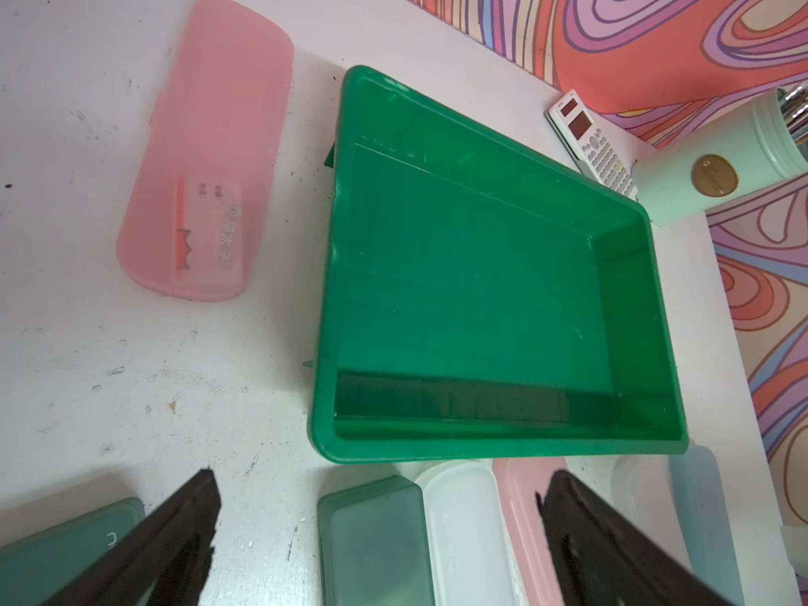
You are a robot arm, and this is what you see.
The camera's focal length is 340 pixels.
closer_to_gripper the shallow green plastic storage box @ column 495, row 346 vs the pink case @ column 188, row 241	the pink case
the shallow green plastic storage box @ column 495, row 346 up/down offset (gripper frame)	3.6 inches down
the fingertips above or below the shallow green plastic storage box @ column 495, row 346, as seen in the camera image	below
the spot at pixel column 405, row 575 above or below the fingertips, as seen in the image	below
